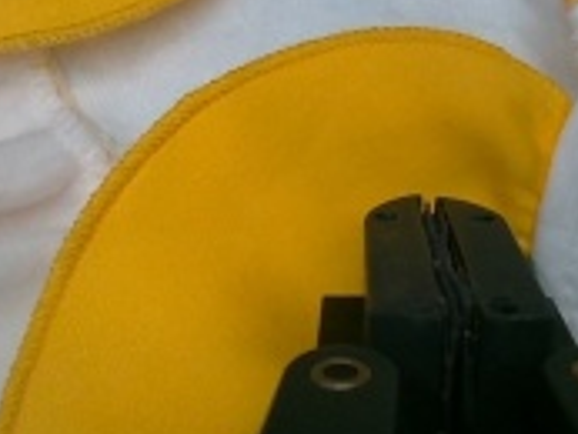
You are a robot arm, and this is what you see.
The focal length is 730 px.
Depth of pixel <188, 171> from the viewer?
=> I'd estimate 96 mm.
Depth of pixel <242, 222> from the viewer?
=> I'd estimate 95 mm.
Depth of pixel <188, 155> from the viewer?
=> I'd estimate 97 mm.
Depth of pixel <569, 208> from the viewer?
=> I'd estimate 93 mm.
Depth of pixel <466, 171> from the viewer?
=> I'd estimate 96 mm.
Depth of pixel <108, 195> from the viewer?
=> I'd estimate 96 mm.
